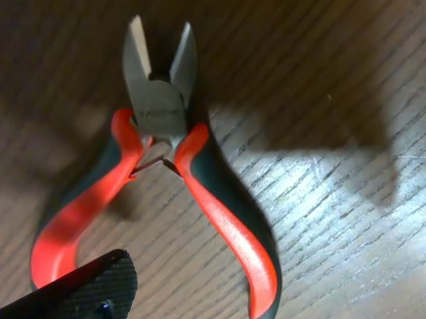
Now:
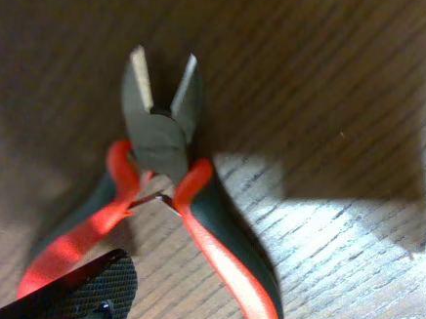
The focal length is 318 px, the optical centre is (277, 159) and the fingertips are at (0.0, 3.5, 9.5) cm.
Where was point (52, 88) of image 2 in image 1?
[55, 61]
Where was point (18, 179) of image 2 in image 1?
[25, 152]
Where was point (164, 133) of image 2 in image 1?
[163, 97]
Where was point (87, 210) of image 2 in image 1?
[92, 178]
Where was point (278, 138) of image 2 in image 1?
[270, 102]
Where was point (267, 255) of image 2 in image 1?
[264, 216]
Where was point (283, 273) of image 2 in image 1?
[280, 233]
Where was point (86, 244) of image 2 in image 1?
[92, 212]
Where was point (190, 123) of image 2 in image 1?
[187, 88]
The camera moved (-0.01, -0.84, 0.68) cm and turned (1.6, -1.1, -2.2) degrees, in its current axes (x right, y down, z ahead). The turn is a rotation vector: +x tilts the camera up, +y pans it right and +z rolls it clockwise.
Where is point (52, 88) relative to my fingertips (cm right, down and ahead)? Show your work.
Same point in image 1: (55, 61)
Lens distortion: small
Without the rotation = (55, 61) rotated by (-1.6, 1.1, 2.2) degrees = (69, 64)
Disparity in y = 64 - 88 = -24 px
Pixels from centre = 64 - 159 = -95 px
Depth = (focal length × move down - pixels from centre × move ahead) / disparity = (318 × (-0.84) - (-95) × 0.68) / (-24) = (-267.12 - (-64.6)) / (-24) = -202.52 / (-24) = 8.4 cm
Right of the camera = (x - centre x) × depth / focal length = (52 - 277) × 8.4 / 318 = -5.9 cm
Down from the camera = (y - centre y) × depth / focal length = (88 - 159) × 8.4 / 318 = -1.9 cm
Offset = (right, down, depth) - fingertips = (-5.9, -1.9, 8.4) - (0.0, 3.5, 9.5) = (-5.9, -5.4, -1.1) cm
If I closed now, would that point be between the fingertips? no
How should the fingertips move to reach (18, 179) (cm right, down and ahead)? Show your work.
Same point in image 1: (25, 152)
Lens distortion: small
Without the rotation = (25, 152) rotated by (-1.6, 1.1, 2.2) degrees = (35, 152)
Disparity in y = 152 - 179 = -27 px
Pixels from centre = 152 - 159 = -7 px
Depth = (focal length × move down - pixels from centre × move ahead) / disparity = (318 × (-0.84) - (-7) × 0.68) / (-27) = (-267.12 - (-4.76)) / (-27) = -262.36 / (-27) = 9.7 cm
Right of the camera = (x - centre x) × depth / focal length = (18 - 277) × 9.7 / 318 = -7.9 cm
Down from the camera = (y - centre y) × depth / focal length = (179 - 159) × 9.7 / 318 = 0.6 cm
Offset = (right, down, depth) - fingertips = (-7.9, 0.6, 9.7) - (0.0, 3.5, 9.5) = (-7.9, -2.9, 0.2) cm
If I closed now, would that point be between the fingertips? no
